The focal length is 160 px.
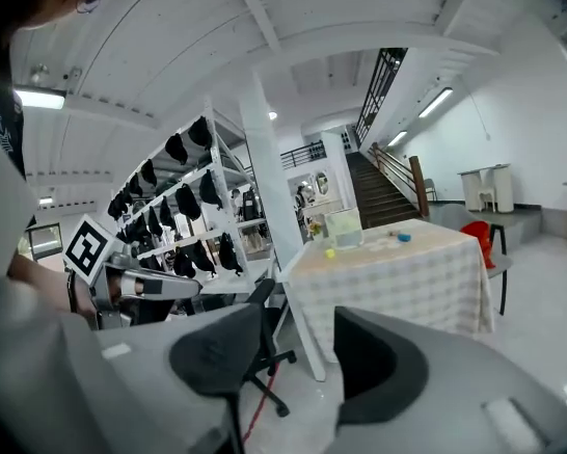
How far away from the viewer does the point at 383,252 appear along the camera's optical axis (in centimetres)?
53.2

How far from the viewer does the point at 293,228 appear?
1.347 metres

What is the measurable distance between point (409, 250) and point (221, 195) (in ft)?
3.372

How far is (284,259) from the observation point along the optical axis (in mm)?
1393

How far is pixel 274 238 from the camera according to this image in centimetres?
138.9

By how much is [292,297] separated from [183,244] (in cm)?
93.2

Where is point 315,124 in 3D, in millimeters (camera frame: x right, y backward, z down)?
(1258, -5826, -4337)

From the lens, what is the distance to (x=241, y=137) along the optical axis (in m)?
1.420

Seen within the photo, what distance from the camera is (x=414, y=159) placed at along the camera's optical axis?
239.8 centimetres

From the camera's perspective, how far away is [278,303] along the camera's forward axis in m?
1.494

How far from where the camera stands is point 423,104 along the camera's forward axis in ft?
7.161

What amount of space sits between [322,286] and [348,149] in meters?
7.020

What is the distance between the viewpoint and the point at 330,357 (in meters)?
0.593

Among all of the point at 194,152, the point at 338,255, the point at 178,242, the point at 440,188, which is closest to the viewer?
the point at 338,255

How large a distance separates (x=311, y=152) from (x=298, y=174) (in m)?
1.119

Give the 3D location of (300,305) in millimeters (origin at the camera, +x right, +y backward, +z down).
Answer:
(68, -608, 330)

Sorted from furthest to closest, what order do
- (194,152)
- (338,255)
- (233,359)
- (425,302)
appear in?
(194,152)
(338,255)
(425,302)
(233,359)

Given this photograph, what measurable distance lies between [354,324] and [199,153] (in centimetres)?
163.4

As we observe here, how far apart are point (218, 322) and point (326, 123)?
7316 millimetres

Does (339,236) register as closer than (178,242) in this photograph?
Yes

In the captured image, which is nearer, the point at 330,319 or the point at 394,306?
the point at 394,306

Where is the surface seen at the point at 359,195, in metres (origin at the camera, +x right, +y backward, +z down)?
(1.530, -2.908, -0.638)

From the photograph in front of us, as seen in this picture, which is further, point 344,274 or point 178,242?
point 178,242
